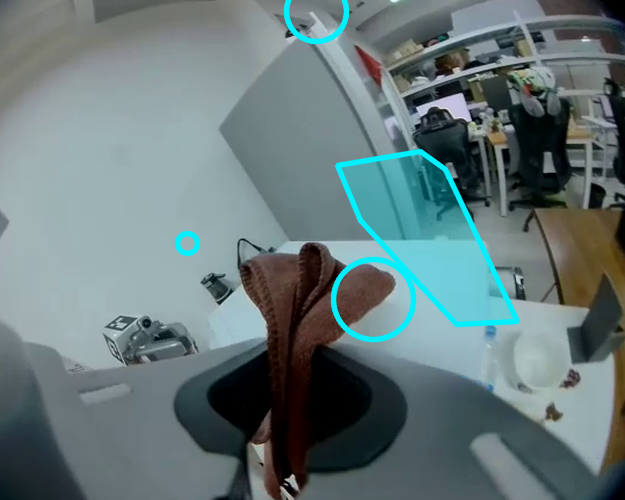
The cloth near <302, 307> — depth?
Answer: The depth is 9.4 cm.
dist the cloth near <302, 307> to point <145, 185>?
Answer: Looks like 86.1 cm.
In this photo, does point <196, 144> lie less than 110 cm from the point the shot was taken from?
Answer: Yep
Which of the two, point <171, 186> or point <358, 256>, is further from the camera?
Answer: Point <171, 186> is more distant.
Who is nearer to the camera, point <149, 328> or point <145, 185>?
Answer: Point <149, 328>, I think.
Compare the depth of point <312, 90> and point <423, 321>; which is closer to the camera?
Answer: point <423, 321>
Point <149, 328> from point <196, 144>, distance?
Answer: Around 79.3 cm, point to point.
